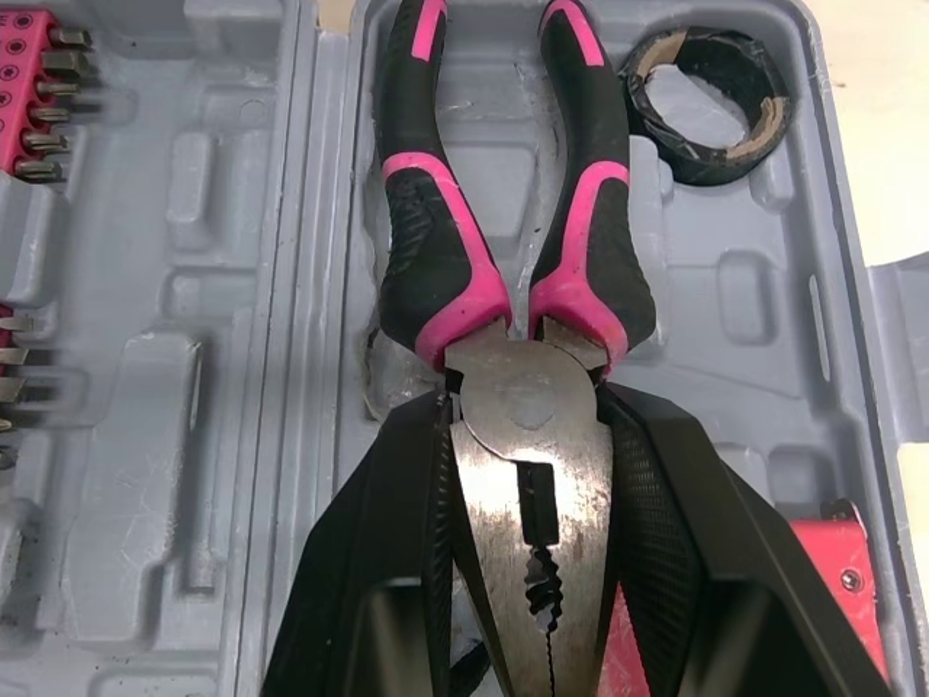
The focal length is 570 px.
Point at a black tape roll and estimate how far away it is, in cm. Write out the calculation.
Location: (707, 106)
Edge pixels: (651, 37), (761, 158)
Span in the image = sqrt((761 - 651)^2 + (158 - 37)^2) = 164 px
Actual span ≈ 4.4 cm
Distance from the camera = focal length * actual span / span in the image = 570 * 4.4 / 164 = 15.3 cm
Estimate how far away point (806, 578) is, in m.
0.057
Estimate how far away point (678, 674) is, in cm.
6.2
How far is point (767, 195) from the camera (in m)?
0.151
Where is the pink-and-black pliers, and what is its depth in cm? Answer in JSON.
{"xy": [478, 301], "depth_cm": 9.5}
